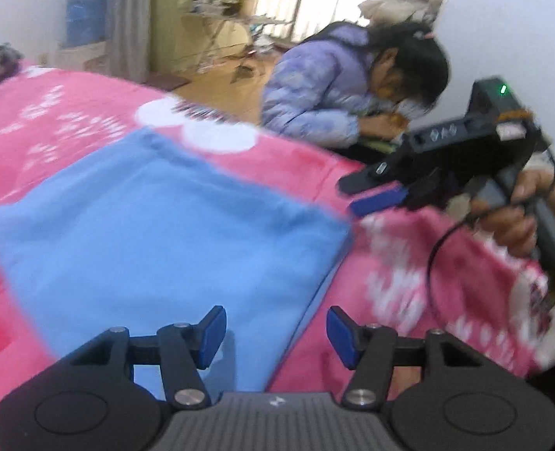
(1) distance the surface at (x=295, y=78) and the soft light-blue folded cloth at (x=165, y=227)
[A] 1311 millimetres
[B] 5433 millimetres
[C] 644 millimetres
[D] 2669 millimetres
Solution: C
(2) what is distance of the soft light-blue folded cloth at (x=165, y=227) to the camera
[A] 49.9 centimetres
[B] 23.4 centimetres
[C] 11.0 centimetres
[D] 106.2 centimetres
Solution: B
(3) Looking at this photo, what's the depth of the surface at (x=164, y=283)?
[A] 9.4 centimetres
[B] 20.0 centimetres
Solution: B
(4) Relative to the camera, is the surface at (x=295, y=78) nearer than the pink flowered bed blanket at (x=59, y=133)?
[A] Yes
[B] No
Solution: B
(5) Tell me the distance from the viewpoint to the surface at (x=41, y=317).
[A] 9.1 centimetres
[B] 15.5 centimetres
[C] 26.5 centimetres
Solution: B
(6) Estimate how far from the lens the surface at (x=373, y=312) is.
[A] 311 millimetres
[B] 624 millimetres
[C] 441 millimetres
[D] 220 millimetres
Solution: D
